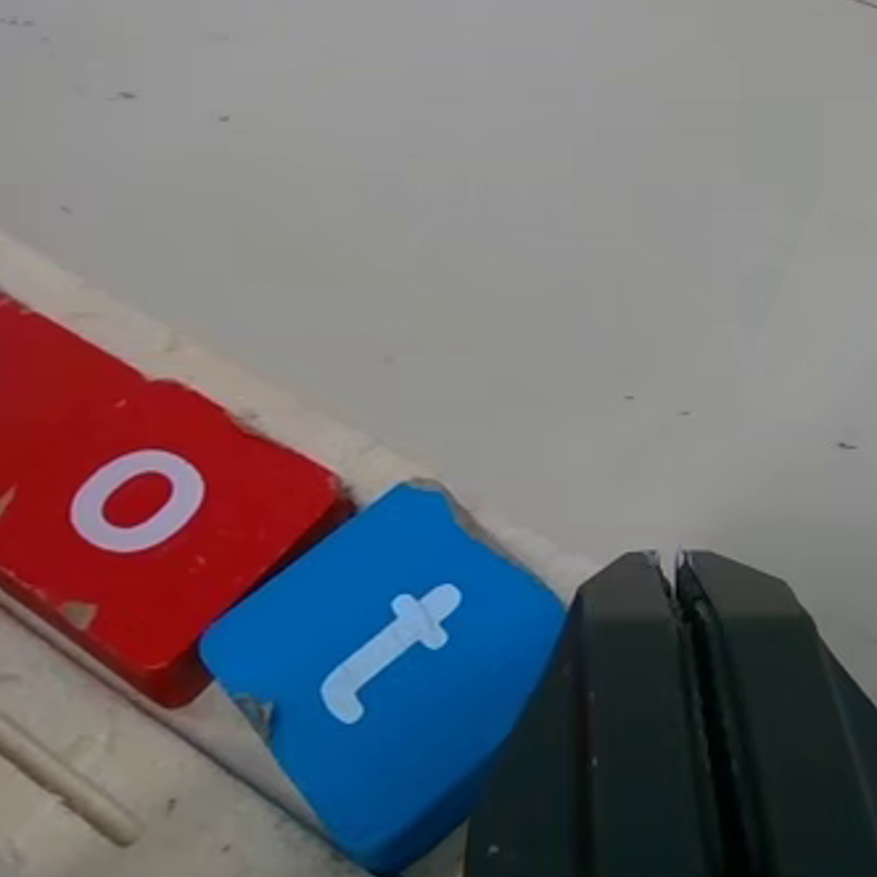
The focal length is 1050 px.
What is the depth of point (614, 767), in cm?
6.5
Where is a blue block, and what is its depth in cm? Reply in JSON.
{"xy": [397, 651], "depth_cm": 9.6}
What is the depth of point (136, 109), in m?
0.179
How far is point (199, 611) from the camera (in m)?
0.100
